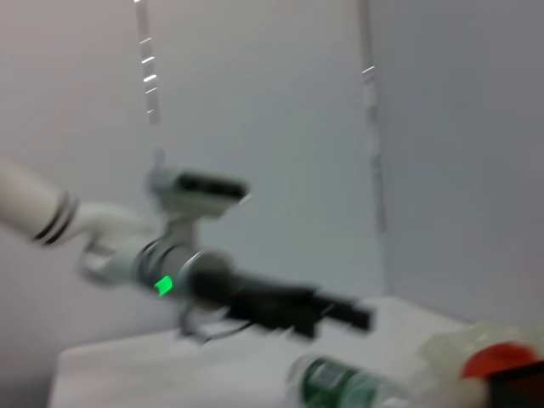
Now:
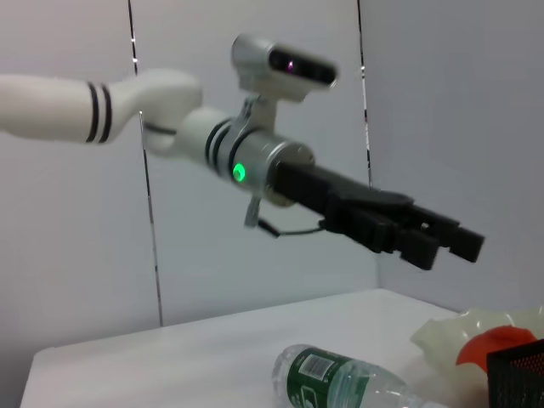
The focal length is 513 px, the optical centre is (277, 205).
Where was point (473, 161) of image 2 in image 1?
[483, 178]
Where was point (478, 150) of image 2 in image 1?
[487, 166]
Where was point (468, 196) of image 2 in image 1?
[477, 211]
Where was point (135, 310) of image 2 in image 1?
[153, 312]
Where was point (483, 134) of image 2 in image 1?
[492, 152]
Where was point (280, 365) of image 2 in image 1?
[295, 370]
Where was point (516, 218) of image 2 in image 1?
[523, 235]
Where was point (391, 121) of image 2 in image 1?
[404, 134]
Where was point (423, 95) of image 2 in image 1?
[436, 110]
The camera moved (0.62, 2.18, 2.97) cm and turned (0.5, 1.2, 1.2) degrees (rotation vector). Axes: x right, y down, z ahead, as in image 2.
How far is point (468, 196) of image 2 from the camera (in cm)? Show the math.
In image 1: (477, 211)
Lens distortion: small
With the camera's turn undone = (477, 211) rotated by (-0.5, -1.2, -1.2) degrees = (465, 211)
Disparity in y = 211 - 196 = 15 px
Pixels from centre = 211 - 205 = 6 px
Depth = (focal length * move down - pixels from centre * move ahead) / disparity = (513 * 2.18 - 6 * 2.97) / 15 = (1118.34 - 17.82) / 15 = 1100.52 / 15 = 73.4 cm
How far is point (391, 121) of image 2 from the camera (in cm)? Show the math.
In image 1: (404, 134)
Lens distortion: small
With the camera's turn undone = (404, 134) rotated by (-0.5, -1.2, -1.2) degrees = (391, 136)
Disparity in y = 136 - 121 = 15 px
Pixels from centre = 136 - 205 = -69 px
Depth = (focal length * move down - pixels from centre * move ahead) / disparity = (513 * 2.18 - (-69) * 2.97) / 15 = (1118.34 - (-204.93)) / 15 = 1323.27 / 15 = 88.2 cm
